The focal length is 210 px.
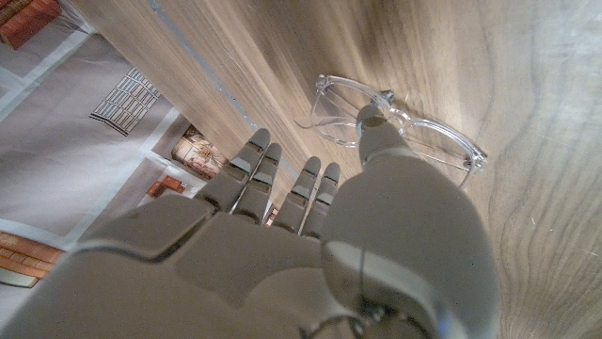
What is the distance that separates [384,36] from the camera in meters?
0.128

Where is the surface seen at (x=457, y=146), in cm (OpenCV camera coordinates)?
(11.6, -2.1, 15.9)

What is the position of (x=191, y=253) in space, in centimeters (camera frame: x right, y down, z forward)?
(-3.0, 1.9, 5.6)

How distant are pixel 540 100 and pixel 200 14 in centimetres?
26.3

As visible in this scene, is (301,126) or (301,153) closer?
(301,126)

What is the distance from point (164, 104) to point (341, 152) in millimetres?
433

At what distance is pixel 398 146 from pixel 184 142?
0.524m

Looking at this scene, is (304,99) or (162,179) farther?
(162,179)

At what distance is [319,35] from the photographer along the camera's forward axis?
0.150m

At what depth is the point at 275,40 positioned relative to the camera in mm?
175

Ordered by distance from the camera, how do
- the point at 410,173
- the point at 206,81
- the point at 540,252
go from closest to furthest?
the point at 410,173 → the point at 540,252 → the point at 206,81

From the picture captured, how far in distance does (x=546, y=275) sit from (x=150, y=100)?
67.1cm

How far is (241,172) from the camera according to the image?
108 mm

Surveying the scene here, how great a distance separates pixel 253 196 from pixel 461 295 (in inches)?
3.38

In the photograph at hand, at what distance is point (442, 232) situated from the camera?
0.152ft

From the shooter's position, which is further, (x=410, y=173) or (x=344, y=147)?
(x=344, y=147)

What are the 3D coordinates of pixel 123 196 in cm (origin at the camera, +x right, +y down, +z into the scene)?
(-37.5, 3.7, 43.2)

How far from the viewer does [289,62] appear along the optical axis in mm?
185

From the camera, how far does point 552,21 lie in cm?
8.9

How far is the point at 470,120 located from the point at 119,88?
1.848 feet

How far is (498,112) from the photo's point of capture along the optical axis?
12.7 cm

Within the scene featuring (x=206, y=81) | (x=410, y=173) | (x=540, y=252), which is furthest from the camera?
(x=206, y=81)

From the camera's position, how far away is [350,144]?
0.224 meters
